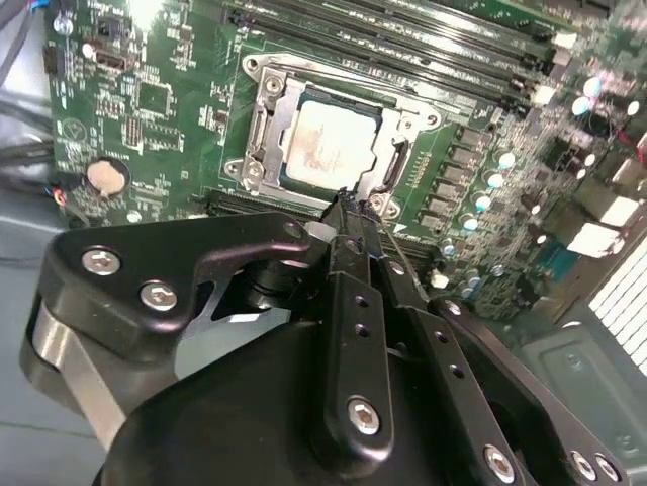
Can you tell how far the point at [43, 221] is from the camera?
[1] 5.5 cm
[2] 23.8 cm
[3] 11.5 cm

2

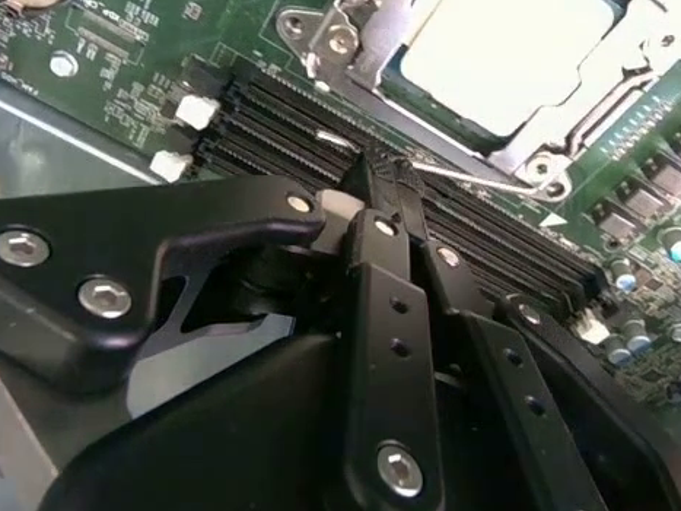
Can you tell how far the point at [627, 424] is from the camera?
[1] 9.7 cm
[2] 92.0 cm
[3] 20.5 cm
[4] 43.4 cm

1

